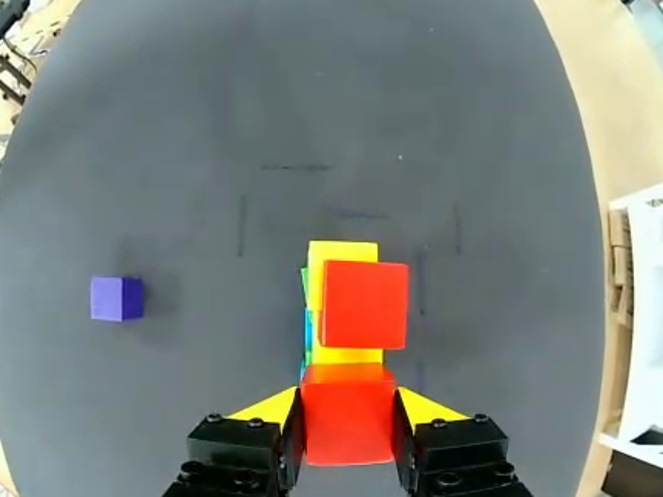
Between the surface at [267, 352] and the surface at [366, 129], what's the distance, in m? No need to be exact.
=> Around 0.19 m.
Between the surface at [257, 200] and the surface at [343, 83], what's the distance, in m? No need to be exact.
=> Around 0.13 m.
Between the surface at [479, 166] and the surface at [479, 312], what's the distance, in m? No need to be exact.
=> Around 0.12 m.
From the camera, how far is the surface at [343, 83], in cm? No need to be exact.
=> That's 25 cm.
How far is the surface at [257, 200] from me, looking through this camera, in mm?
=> About 233 mm.
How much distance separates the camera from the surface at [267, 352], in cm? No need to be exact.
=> Maybe 22 cm.
